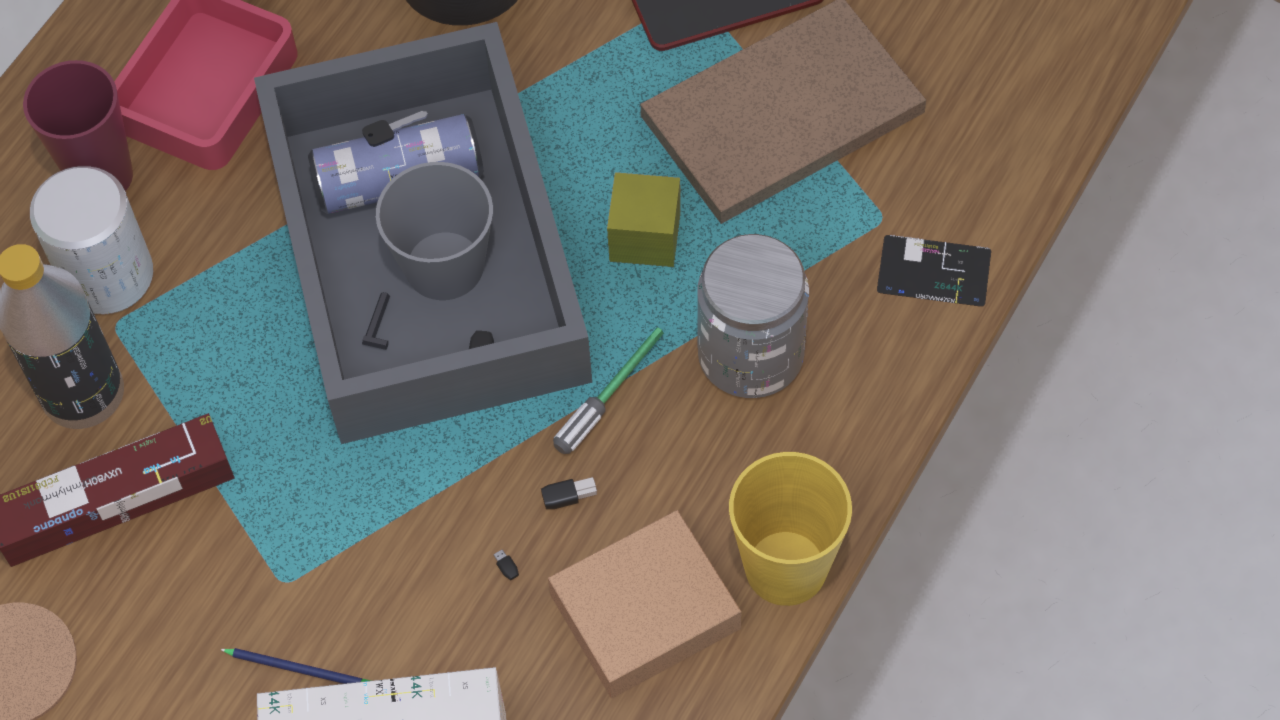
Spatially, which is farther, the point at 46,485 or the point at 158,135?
the point at 158,135

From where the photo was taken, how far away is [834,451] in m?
1.875

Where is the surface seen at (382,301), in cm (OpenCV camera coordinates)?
(-20.3, -4.6, 193.5)

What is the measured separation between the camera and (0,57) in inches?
114.82

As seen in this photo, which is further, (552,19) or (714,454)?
(552,19)

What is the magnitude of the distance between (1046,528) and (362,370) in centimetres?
95.9

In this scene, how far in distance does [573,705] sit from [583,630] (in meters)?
0.057

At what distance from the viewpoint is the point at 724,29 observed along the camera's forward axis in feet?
6.735

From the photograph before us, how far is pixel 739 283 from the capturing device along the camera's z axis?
180.7cm

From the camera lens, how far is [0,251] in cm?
197.7

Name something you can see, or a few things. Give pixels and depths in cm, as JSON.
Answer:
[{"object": "box", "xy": [644, 603], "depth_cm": 178.3}, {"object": "plug", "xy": [506, 565], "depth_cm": 183.1}]

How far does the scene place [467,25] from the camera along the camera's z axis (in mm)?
2069

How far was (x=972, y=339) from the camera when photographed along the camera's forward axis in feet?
6.292

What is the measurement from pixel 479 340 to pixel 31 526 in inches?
14.45

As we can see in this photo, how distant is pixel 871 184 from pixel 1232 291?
882mm

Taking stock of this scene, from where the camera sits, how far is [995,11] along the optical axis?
206.3 centimetres

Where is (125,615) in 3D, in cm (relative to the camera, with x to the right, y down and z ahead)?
(-38.3, 19.0, 182.6)
